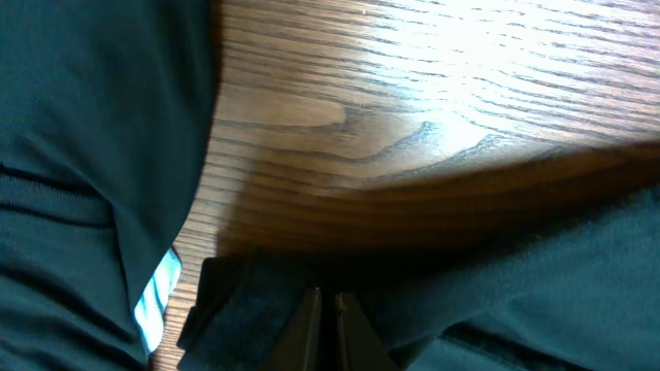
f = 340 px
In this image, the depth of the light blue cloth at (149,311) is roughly 196 mm.
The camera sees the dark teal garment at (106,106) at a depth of 143 mm.
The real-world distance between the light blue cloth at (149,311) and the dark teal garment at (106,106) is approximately 121 mm.
